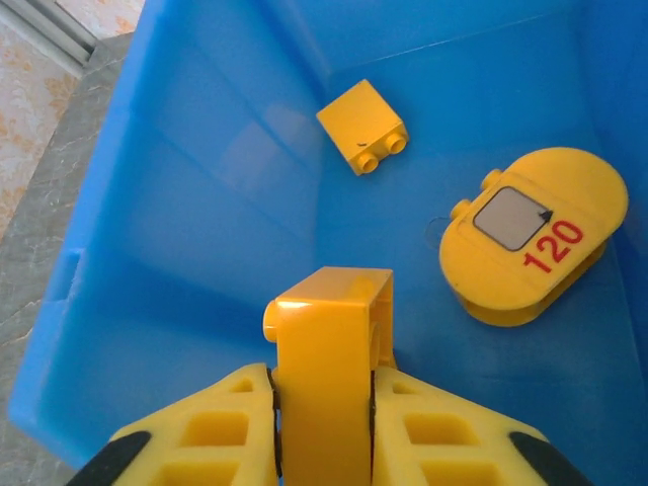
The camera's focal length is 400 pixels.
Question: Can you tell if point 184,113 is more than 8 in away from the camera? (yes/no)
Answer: no

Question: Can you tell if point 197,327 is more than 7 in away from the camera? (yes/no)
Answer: no

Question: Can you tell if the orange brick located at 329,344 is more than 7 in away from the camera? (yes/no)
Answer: no

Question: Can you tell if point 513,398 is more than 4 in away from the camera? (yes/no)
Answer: yes

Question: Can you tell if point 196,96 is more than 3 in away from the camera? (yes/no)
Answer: yes

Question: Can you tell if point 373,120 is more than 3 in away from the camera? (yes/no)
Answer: yes

